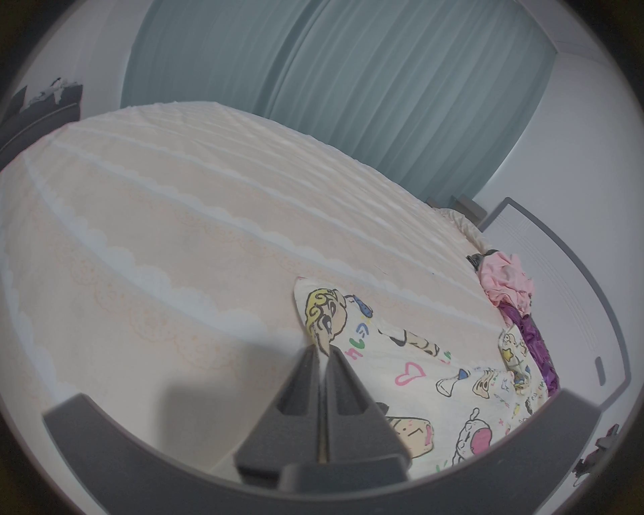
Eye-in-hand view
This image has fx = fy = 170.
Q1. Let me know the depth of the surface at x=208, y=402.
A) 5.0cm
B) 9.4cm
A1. A

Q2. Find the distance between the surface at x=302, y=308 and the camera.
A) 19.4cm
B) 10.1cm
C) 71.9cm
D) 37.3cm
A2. B

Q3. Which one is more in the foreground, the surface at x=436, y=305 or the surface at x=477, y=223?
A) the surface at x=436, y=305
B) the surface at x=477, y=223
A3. A

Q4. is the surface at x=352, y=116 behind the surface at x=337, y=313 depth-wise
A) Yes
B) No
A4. A

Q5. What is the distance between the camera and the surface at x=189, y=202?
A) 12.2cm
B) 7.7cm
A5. A

